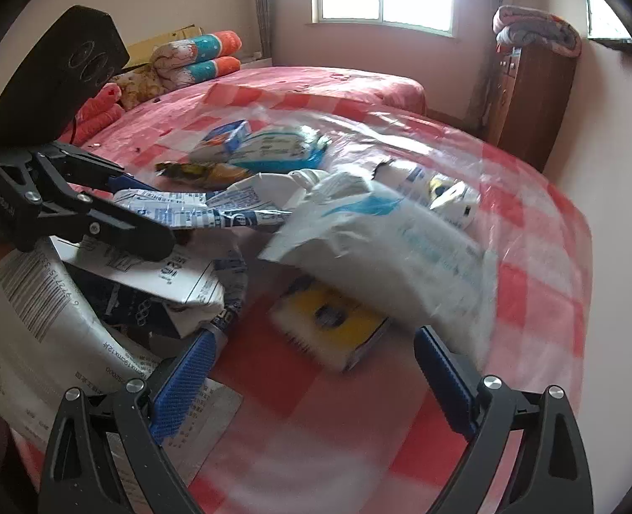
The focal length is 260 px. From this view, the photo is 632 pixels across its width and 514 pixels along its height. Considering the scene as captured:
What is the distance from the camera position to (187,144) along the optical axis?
12.36 inches

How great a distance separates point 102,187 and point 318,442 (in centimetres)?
21.4

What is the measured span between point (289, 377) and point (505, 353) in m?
0.13

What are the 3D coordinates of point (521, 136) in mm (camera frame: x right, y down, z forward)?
(1048, -622, 895)

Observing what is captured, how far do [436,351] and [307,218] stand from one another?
0.09 metres

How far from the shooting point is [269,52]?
216.6cm

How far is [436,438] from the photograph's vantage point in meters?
0.10

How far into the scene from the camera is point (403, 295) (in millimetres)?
119

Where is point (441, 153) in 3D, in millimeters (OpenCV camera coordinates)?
(149, -123, 263)

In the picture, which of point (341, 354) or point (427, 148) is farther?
point (427, 148)

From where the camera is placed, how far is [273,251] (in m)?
0.13

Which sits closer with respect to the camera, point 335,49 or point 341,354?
point 341,354

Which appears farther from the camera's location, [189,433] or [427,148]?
[427,148]

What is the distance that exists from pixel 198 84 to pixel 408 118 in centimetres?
172.4

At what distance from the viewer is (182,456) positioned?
9.1 centimetres

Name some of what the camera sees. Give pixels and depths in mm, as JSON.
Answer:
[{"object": "plastic-covered red-checked table", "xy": [536, 284], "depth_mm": 146}, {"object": "bed", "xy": [315, 83], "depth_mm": 954}, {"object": "grey pouch", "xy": [381, 250], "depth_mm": 127}]

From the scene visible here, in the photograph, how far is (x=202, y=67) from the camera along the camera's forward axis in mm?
1389

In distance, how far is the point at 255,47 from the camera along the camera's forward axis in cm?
209.7
